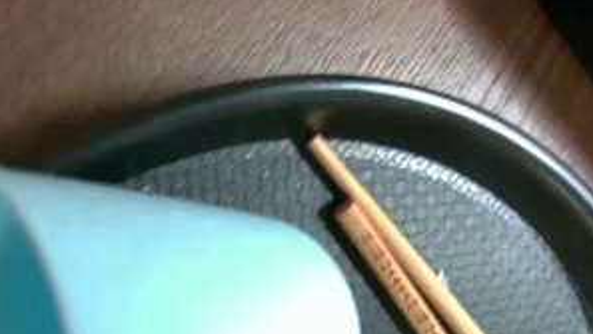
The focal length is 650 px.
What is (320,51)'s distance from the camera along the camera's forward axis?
0.214 metres

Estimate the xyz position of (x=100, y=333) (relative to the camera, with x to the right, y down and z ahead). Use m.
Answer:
(-0.026, 0.022, 0.082)

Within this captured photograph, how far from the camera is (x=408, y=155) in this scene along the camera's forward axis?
225 millimetres

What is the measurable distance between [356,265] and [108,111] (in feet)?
0.306

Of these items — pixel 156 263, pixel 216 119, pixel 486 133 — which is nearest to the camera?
pixel 156 263

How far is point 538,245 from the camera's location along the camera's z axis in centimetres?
25.9

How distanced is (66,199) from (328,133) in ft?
0.387

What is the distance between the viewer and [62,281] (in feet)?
0.266

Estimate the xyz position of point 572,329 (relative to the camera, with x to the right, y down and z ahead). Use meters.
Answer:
(0.111, 0.066, 0.271)

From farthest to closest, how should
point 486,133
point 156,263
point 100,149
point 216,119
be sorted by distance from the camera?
1. point 486,133
2. point 216,119
3. point 100,149
4. point 156,263

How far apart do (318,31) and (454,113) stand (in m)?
0.051

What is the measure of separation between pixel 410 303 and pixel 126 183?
106mm

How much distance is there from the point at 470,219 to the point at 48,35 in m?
0.156

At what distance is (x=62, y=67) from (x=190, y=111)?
37mm

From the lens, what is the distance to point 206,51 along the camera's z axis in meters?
0.192

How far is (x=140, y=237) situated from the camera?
3.92 inches

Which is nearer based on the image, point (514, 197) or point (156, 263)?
point (156, 263)

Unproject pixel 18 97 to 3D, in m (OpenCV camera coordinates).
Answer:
(-0.072, -0.018, 0.163)

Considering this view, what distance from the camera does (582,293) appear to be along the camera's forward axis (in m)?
0.271

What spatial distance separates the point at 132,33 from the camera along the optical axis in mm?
180

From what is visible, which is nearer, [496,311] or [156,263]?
[156,263]

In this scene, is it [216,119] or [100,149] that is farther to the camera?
[216,119]

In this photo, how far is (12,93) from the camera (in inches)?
6.39
